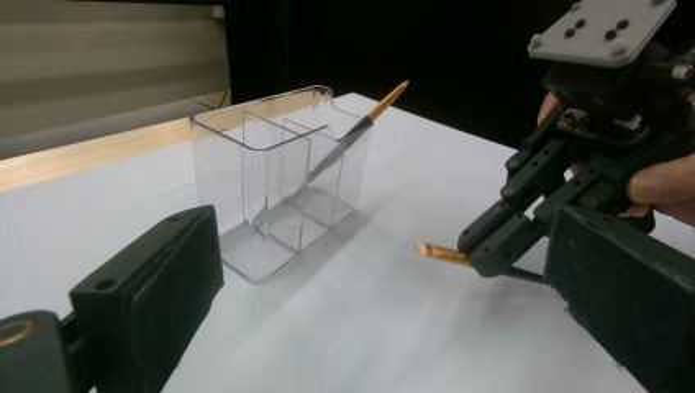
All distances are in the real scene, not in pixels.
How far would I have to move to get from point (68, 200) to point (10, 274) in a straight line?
81 millimeters

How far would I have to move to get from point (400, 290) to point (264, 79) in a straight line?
1369 millimeters

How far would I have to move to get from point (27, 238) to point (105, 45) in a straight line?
1337 millimeters

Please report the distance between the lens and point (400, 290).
255 millimeters

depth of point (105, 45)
1264 millimeters

